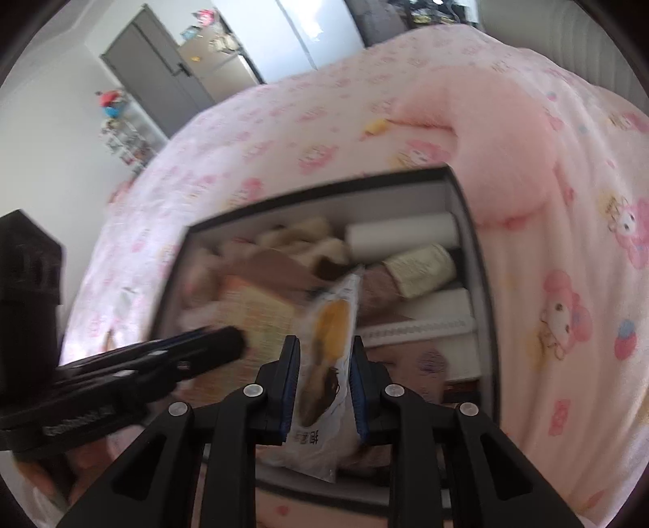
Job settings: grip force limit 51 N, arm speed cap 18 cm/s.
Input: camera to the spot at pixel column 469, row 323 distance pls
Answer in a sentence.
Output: The distance between the lens and the spot at pixel column 469, row 323 is 154 millimeters.
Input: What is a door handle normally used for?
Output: It is used to open and close a door.
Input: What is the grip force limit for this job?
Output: 51 N
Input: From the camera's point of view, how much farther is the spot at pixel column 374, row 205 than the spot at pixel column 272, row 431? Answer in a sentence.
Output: Behind the spot at pixel column 272, row 431, at a greater camera distance, sits the spot at pixel column 374, row 205, by 153 millimeters.
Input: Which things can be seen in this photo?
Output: A black gripper, a clear packet, an open box of rolled and folded items, pink patterned bedding, a pink plush item and a grey door.
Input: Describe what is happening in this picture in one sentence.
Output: A black gripper holds a clear plastic packet above an open box of assorted items on a bed with pink patterned bedding.
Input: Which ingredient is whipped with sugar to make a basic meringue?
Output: Egg whites
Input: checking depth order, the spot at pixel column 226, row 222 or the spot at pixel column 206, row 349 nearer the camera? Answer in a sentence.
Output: In this photo, of the spot at pixel column 226, row 222 and the spot at pixel column 206, row 349, the one closer to the camera is the spot at pixel column 206, row 349.
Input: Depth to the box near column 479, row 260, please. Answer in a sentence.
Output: The box near column 479, row 260 sits 131 millimeters from the camera.
